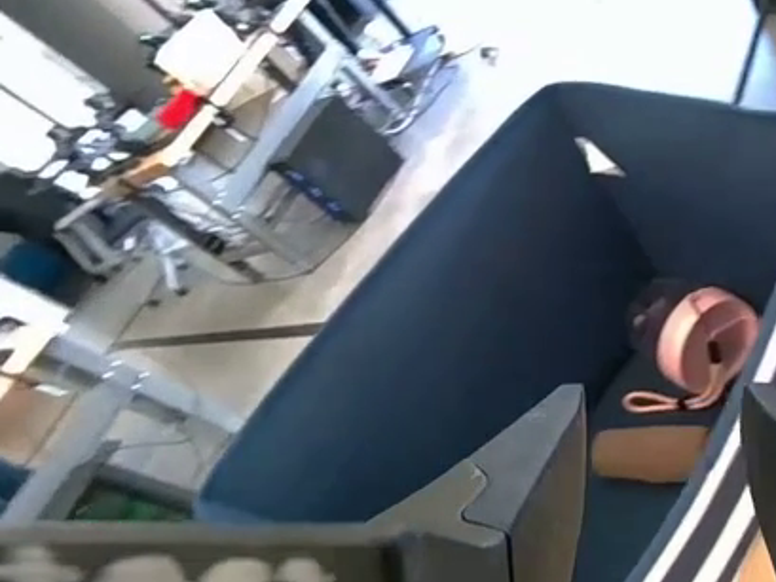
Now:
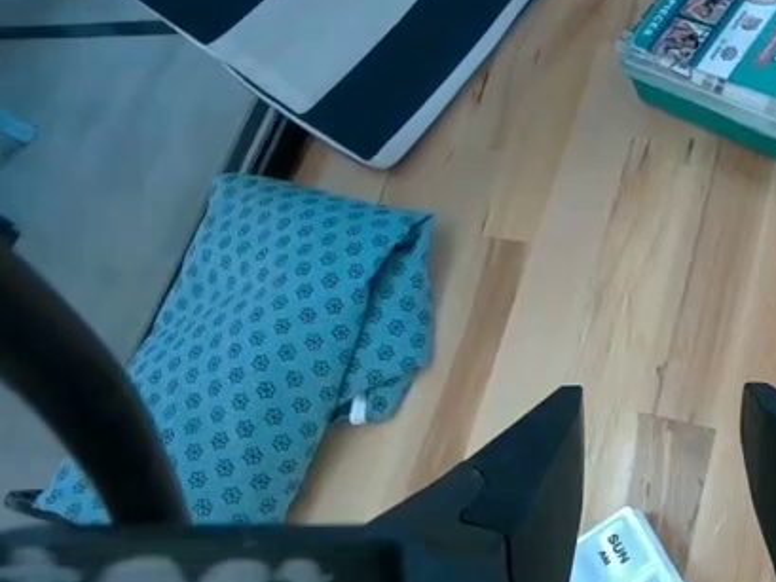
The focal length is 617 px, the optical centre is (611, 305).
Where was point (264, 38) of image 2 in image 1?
out of view
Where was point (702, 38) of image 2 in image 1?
out of view
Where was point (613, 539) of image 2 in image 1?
out of view
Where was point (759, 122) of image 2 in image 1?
out of view
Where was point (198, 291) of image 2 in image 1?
out of view
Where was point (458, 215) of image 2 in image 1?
out of view
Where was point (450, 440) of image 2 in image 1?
out of view
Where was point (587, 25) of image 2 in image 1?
out of view
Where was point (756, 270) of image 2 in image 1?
out of view
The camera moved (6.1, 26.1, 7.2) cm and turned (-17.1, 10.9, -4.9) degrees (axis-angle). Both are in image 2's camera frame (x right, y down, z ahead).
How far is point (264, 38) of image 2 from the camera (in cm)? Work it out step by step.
In image 1: out of view, so can't triangulate
Estimated depth ≈ 29.0 cm
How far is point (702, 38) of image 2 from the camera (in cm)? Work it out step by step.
In image 1: out of view, so can't triangulate
Estimated depth ≈ 32.5 cm
